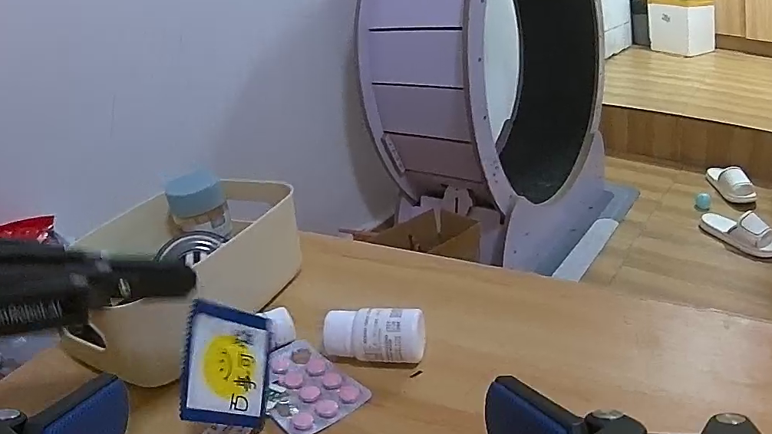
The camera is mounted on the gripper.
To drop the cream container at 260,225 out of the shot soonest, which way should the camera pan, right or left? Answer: right
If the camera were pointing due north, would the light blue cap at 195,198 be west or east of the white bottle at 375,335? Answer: west
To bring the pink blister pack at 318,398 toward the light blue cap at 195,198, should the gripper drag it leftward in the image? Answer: yes
